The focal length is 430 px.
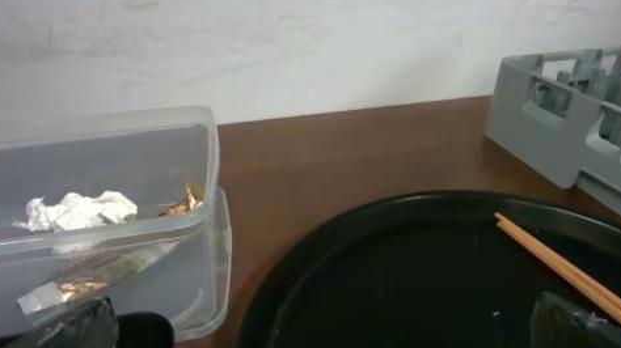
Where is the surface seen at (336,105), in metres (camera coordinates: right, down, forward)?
(0.040, -0.105, 0.646)

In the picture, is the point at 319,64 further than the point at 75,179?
Yes

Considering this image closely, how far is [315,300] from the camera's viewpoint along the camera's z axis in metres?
0.32

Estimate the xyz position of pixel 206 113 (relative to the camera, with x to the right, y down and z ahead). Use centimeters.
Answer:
(-9.2, -5.4, 38.3)

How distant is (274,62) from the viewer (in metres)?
0.59

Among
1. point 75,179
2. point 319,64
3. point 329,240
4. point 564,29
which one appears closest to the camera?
point 329,240

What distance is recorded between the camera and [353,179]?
0.48 metres

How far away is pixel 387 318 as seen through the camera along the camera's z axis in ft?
1.00

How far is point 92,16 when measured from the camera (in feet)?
1.70

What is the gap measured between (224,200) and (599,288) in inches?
13.24

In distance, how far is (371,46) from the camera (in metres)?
0.61

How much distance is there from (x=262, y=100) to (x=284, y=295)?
0.36 metres

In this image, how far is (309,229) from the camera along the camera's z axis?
404mm

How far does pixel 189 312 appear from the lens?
28.5 centimetres

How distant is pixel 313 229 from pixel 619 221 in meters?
0.27

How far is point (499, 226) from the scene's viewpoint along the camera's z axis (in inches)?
15.39

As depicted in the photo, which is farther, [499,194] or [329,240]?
[499,194]

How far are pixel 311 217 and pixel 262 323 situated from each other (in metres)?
0.14

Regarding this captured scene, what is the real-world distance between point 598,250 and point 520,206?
0.07 m

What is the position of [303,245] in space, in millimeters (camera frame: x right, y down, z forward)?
(-6, 59, 354)

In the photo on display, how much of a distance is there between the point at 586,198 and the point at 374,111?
315 millimetres

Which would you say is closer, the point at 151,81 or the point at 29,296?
the point at 29,296

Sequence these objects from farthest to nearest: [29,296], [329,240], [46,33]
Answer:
[46,33]
[329,240]
[29,296]
